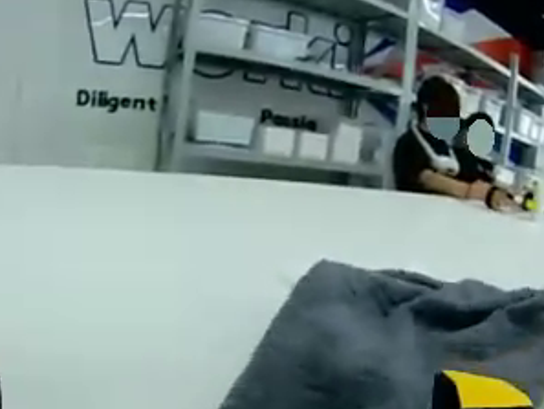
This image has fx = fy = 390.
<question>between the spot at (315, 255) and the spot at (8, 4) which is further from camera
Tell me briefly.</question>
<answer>That's the spot at (8, 4).</answer>
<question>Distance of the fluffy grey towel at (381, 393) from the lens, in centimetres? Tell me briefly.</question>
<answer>19.8 centimetres or so.</answer>
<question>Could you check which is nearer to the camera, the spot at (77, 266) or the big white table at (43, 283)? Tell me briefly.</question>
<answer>Closer: the big white table at (43, 283)</answer>
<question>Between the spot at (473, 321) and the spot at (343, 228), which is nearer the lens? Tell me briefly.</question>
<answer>The nearer one is the spot at (473, 321).</answer>
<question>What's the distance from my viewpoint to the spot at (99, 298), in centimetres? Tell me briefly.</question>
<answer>29.8 centimetres or so.</answer>
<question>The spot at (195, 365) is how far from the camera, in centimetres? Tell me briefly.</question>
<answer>I'd estimate 24.1 centimetres.</answer>
